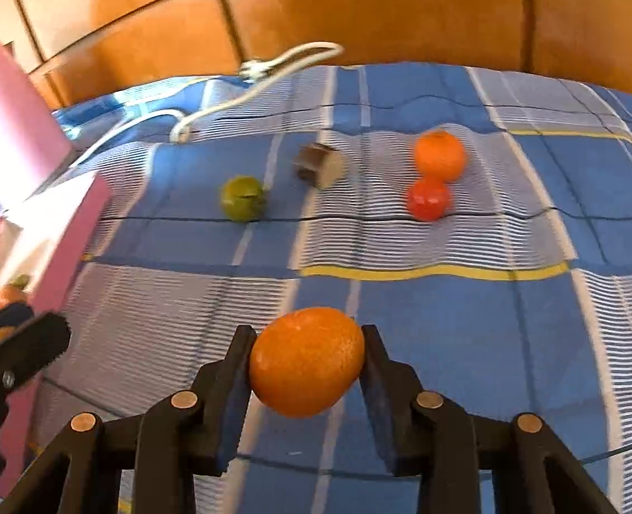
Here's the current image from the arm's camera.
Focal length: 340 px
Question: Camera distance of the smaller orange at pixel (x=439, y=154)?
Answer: 21.5 cm

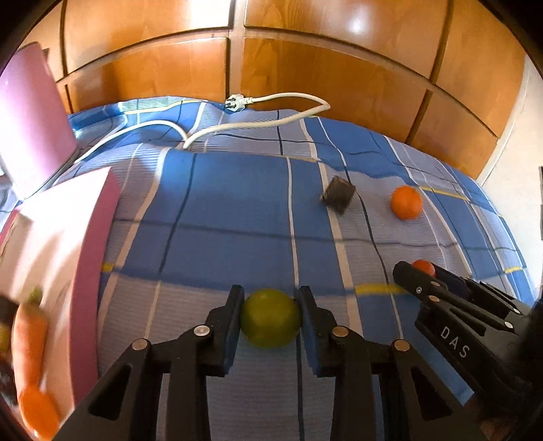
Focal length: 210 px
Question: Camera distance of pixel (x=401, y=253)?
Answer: 16.7 cm

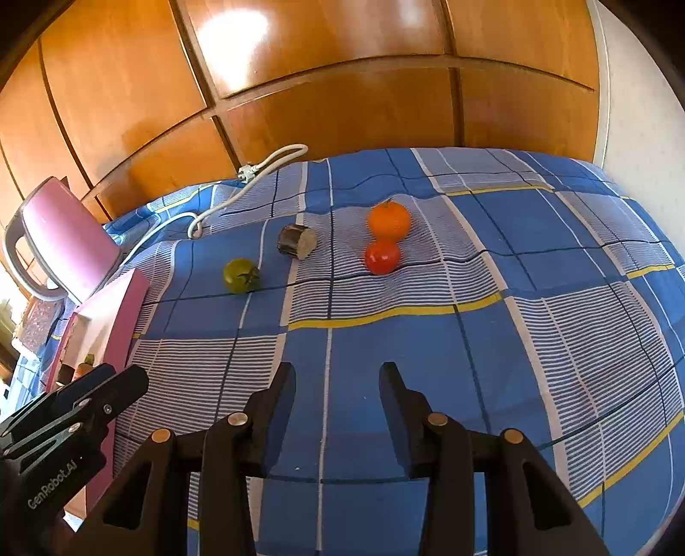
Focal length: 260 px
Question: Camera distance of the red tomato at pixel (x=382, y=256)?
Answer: 20.0 cm

